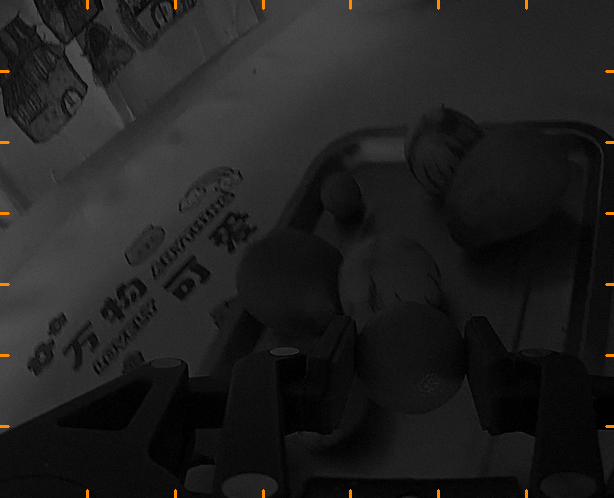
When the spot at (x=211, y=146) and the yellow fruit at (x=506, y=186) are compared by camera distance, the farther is the spot at (x=211, y=146).
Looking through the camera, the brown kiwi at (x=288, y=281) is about 0.267m away.
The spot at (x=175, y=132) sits 0.510m from the camera.
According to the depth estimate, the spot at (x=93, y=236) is 0.454m from the camera.
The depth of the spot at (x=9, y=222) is 0.435m.
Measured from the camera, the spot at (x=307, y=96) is 0.451m away.
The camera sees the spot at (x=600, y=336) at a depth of 0.197m.
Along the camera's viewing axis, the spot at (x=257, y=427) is 0.073m out.
